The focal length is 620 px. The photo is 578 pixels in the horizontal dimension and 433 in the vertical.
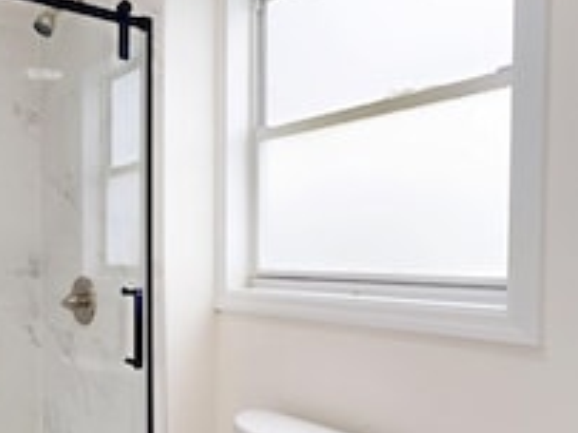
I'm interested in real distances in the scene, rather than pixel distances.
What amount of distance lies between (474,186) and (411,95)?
26cm

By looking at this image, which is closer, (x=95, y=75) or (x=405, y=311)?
(x=405, y=311)

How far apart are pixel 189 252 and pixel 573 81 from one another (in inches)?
38.9

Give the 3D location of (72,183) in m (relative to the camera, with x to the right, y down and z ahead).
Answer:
(-0.79, -0.11, 2.09)

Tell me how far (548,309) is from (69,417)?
1.58 m

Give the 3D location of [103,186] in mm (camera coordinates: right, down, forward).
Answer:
(-635, -96, 1970)

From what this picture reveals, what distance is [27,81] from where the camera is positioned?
2119 mm

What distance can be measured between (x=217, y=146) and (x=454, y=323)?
86 cm

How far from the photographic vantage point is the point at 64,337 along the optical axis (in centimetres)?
206

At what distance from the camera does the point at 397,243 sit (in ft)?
5.04

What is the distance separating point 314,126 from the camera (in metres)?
1.72

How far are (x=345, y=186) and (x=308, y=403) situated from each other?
0.55 metres

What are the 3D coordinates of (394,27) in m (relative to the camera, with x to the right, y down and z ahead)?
(0.21, -0.43, 1.59)

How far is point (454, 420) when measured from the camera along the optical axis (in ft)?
4.22

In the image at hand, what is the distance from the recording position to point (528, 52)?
124cm

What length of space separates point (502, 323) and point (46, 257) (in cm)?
157

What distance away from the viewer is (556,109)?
4.00 feet

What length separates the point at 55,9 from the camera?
6.12 ft

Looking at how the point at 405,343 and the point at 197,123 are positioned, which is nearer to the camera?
the point at 405,343

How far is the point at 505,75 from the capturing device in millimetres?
1363

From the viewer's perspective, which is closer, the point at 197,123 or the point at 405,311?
the point at 405,311
